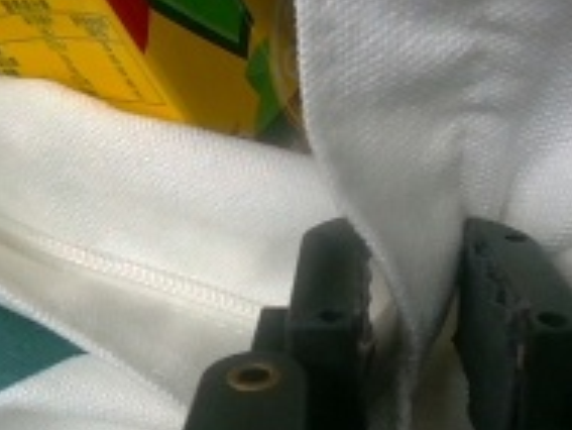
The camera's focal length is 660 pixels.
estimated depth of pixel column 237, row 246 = 10.7 cm.
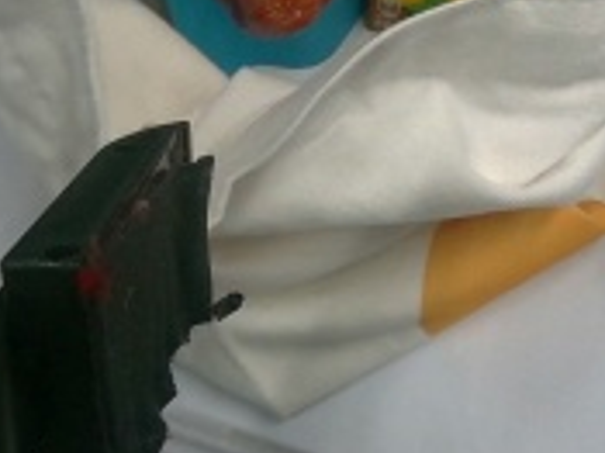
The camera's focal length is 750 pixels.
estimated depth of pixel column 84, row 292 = 7.2 cm.
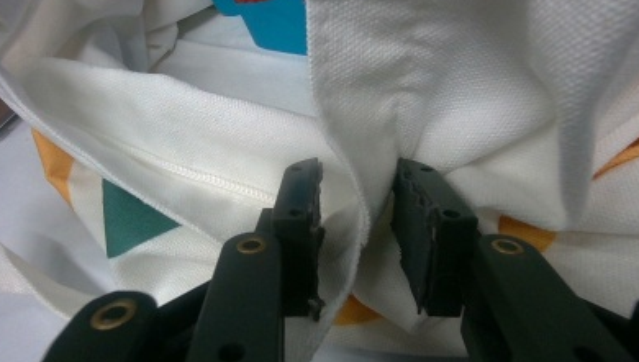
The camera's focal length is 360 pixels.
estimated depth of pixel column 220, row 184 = 11.9 cm.
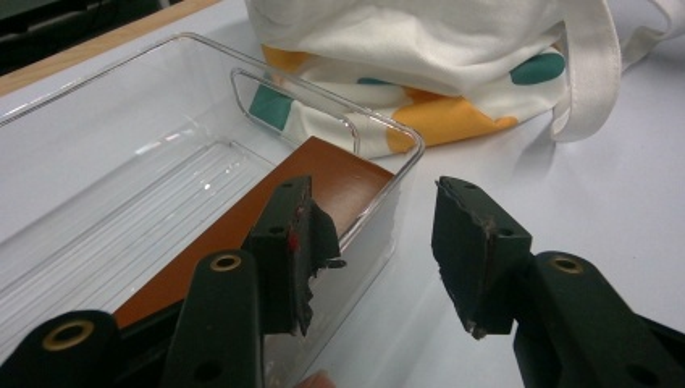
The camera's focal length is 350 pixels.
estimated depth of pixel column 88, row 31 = 164.9 cm.
